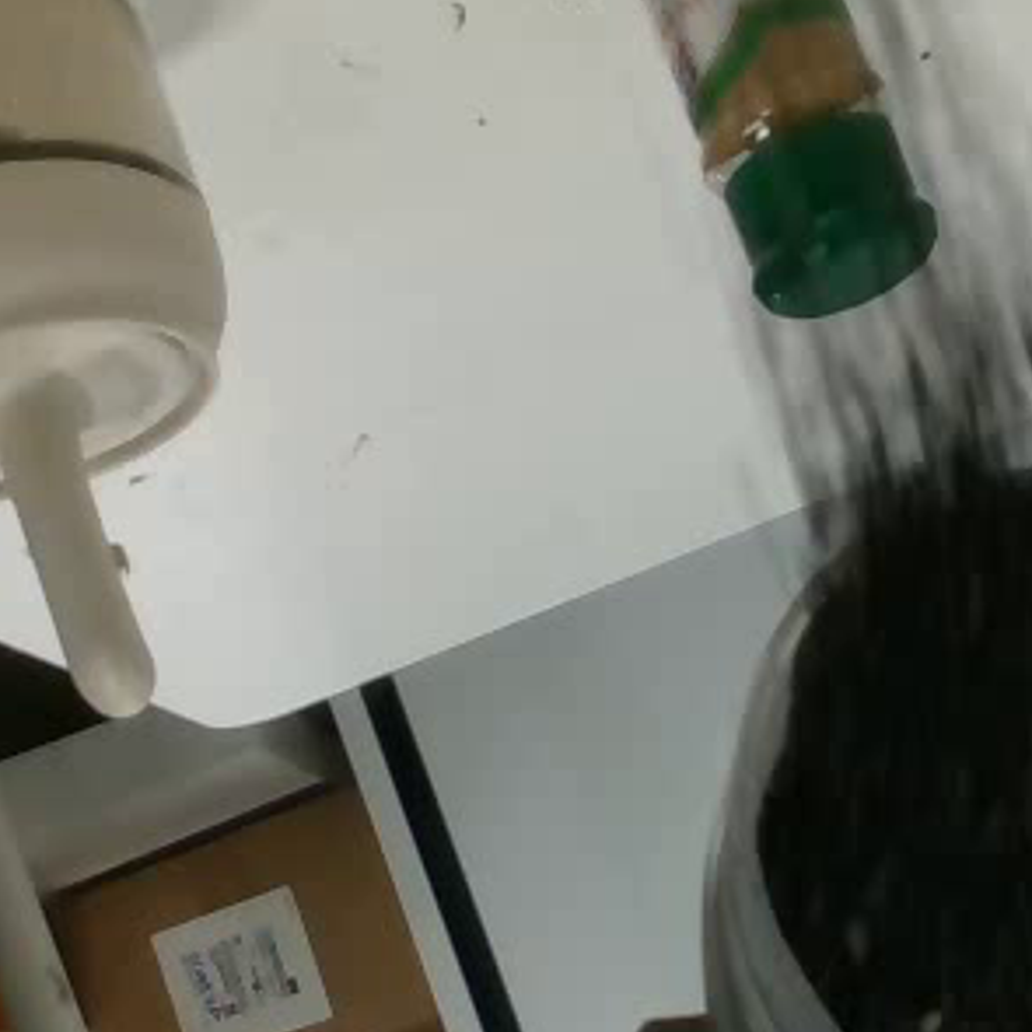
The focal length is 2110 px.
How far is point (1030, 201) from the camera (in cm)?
66.4
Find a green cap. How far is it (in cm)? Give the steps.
Location: (830, 215)
Edges: (787, 131), (867, 298)
Apparent size = sqrt((867 - 787)^2 + (298 - 131)^2) = 185 px
Actual size ≈ 3.4 cm
Distance from the camera = focal length * actual size / apparent size = 2110 * 3.4 / 185 = 38.8 cm
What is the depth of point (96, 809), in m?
1.32
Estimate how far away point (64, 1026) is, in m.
1.24
